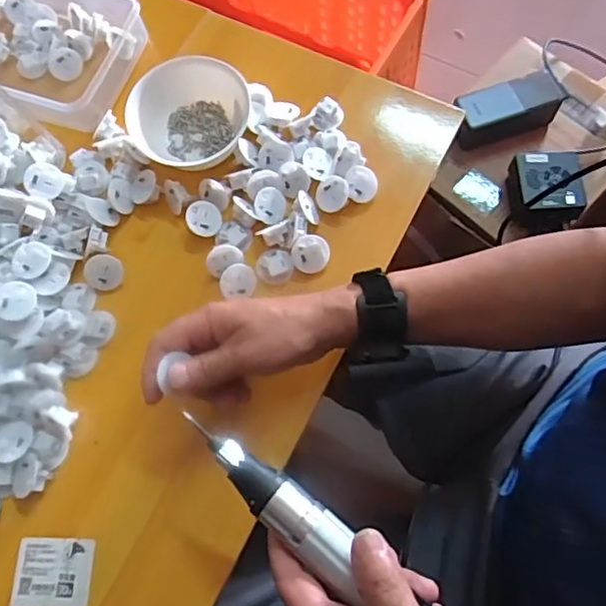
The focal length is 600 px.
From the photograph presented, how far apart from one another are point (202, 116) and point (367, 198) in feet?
0.61

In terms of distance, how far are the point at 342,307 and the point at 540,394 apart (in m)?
0.23

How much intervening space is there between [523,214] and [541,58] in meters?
0.24

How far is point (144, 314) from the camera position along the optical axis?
533mm

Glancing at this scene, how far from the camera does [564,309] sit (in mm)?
426

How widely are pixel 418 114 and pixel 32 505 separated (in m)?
0.49

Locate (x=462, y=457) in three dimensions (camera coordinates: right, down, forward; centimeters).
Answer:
(15.5, 14.8, 59.0)

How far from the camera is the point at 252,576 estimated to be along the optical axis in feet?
1.94

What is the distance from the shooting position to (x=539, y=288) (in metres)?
0.43

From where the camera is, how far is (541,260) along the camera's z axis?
1.396 feet

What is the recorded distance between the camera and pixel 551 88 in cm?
71.4

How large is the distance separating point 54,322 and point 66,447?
0.338 feet

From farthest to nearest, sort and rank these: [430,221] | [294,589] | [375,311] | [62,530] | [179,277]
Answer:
[430,221] > [179,277] > [62,530] > [375,311] > [294,589]

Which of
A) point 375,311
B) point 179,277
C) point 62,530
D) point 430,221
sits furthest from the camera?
point 430,221

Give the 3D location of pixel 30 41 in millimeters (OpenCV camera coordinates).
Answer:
(-287, -277, 613)

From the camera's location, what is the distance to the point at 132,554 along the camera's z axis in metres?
0.48

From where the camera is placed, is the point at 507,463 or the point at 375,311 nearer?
the point at 375,311

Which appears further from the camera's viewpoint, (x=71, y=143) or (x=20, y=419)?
(x=71, y=143)

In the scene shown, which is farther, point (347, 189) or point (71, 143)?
point (71, 143)

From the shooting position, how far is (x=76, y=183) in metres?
0.55

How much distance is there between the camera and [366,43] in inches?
40.68

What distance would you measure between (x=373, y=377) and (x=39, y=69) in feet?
1.53

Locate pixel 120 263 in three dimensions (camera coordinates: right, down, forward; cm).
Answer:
(-16.3, -3.6, 53.6)
